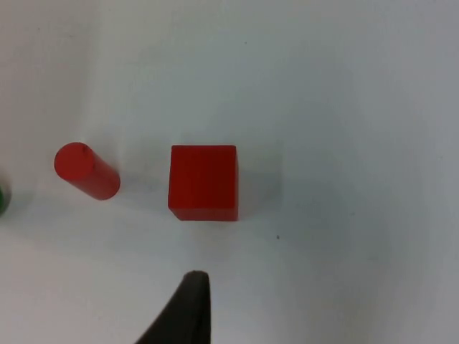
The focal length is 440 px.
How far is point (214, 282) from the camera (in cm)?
33.7
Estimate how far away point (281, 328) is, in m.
0.325
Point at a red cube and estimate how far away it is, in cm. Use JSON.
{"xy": [203, 177], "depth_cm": 30.6}
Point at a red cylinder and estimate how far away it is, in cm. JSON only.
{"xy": [79, 165], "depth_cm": 30.6}
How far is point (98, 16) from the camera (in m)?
0.411
